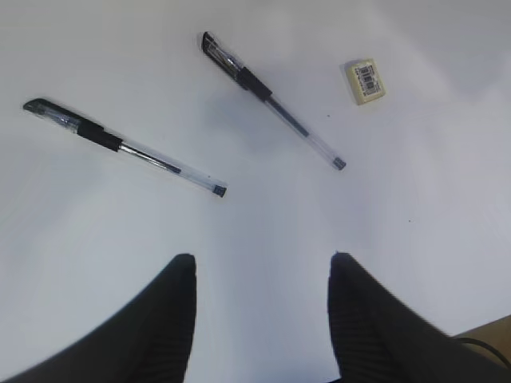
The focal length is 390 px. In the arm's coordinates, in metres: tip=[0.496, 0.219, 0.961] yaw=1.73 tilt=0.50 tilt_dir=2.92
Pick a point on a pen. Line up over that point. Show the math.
Pen: pixel (45, 109)
Spot straight below the gripper: (212, 241)
Error right in the picture ≈ -0.118 m
Error up in the picture ≈ 0.092 m
Picture right, in the arm's axes = (cos(yaw), sin(yaw)) = (cos(1.73), sin(1.73)) = (-0.159, 0.987)
Picture up, in the arm's axes = (-sin(yaw), cos(yaw)) = (-0.987, -0.159)
Move = error right × picture right + error up × picture up = -0.118 × (-0.159, 0.987) + 0.092 × (-0.987, -0.159) = (-0.072, -0.131) m
New position = tip + move = (0.496, 0.219) + (-0.072, -0.131) = (0.424, 0.088) m
Distance to move = √((-0.072)² + (-0.131)²) = 0.149 m
Lined up before moving (within 0.02 m)? 0.149 ≥ 0.02, so no
